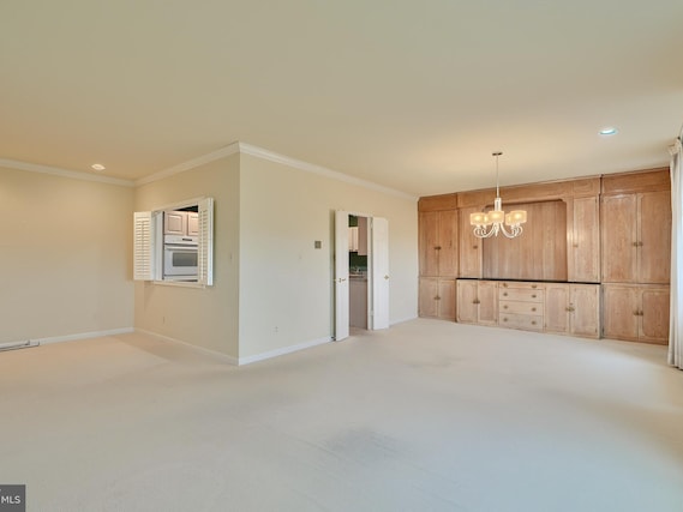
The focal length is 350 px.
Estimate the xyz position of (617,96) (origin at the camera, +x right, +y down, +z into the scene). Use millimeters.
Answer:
(2413, -1400, 3202)

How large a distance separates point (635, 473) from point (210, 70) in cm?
393

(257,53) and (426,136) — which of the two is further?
(426,136)

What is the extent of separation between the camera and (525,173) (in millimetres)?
6000

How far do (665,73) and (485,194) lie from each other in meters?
4.51

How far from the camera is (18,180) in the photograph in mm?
4982

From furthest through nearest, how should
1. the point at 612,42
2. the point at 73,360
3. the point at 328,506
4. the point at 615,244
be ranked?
1. the point at 615,244
2. the point at 73,360
3. the point at 612,42
4. the point at 328,506

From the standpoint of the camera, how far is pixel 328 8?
201cm

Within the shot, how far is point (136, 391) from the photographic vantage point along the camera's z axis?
3377 millimetres

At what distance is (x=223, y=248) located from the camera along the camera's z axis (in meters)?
4.52

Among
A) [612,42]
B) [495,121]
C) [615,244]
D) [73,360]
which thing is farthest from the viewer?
[615,244]

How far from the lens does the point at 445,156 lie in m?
4.92

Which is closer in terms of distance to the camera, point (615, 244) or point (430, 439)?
point (430, 439)

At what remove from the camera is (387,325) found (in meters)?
6.72

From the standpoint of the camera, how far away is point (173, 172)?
17.5 feet

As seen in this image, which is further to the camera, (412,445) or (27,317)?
(27,317)

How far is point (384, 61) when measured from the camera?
255 centimetres

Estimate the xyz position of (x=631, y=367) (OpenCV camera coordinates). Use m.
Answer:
(3.53, 1.36, 4.46)

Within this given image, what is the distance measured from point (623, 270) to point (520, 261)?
1682 mm

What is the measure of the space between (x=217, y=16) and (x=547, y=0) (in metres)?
1.86

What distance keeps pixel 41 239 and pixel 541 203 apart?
8.76 meters

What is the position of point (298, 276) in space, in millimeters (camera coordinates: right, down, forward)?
(-636, 296, 5094)

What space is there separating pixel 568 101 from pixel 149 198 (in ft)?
19.4
